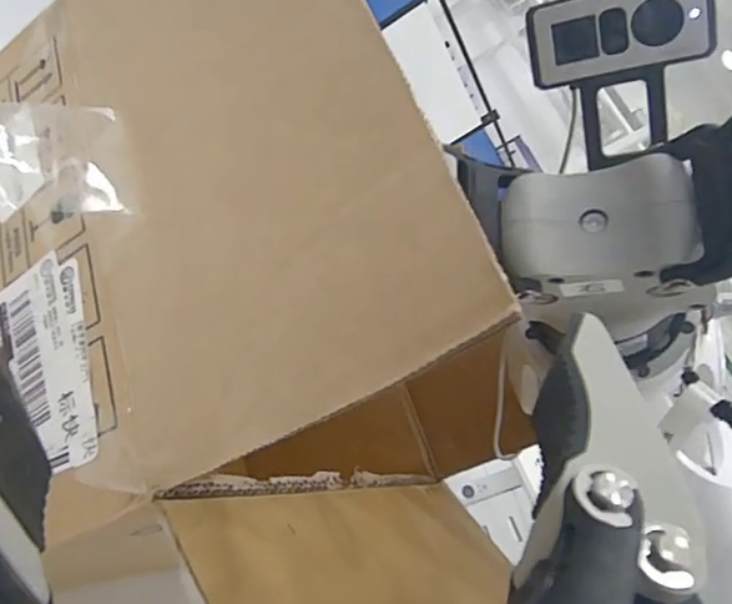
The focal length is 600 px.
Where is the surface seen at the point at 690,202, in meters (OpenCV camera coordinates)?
(0.096, -0.030, 0.190)

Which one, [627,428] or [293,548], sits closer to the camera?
[627,428]

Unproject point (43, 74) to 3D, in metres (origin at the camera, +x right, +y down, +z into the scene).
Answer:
(-0.140, -0.100, 0.239)

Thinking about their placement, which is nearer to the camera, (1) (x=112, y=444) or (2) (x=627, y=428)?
(2) (x=627, y=428)

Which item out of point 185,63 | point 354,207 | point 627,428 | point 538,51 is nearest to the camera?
point 627,428

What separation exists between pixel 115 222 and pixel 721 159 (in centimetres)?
18.9

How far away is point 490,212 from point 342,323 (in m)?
0.080

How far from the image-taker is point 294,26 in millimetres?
184

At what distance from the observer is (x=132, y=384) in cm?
18.0

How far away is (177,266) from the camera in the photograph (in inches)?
7.21

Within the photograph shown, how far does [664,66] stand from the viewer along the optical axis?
24.4 centimetres

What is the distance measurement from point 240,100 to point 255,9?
3.3 cm

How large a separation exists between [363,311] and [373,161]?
0.041 m

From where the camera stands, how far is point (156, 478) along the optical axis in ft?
0.554

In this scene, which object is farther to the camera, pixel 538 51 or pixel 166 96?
pixel 538 51

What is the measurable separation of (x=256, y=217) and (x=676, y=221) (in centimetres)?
12.6

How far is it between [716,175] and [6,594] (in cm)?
19.8

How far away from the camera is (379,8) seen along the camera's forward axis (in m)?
2.993

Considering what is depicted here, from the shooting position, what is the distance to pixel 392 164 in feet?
0.528

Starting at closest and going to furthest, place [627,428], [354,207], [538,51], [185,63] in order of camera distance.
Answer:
[627,428], [354,207], [185,63], [538,51]

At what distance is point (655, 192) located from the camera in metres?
0.195

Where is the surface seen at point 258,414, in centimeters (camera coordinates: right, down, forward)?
(-2.9, 3.1, 16.1)

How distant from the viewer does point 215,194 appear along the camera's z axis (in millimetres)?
184
